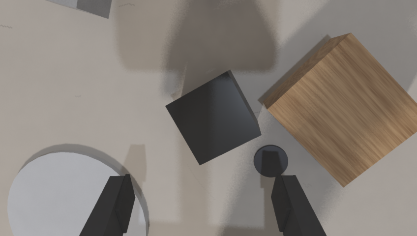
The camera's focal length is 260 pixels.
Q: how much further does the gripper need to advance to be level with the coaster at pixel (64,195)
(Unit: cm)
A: 3.0
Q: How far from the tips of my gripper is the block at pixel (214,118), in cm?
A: 3.3
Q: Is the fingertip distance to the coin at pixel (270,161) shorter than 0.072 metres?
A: yes
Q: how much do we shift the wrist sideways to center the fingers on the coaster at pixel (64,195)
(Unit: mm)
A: 93 left
